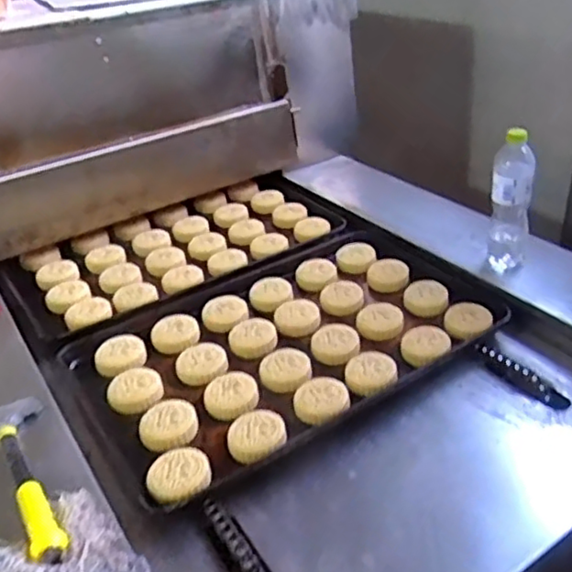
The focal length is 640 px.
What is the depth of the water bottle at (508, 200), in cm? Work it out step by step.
Edges: (519, 126), (501, 274)
Real span: about 24.0 cm
Apparent span = sqrt((519 - 501)^2 + (274 - 126)^2) = 149 px
Depth = focal length * real span / apparent span = 640 * 24.0 / 149 = 103.1 cm
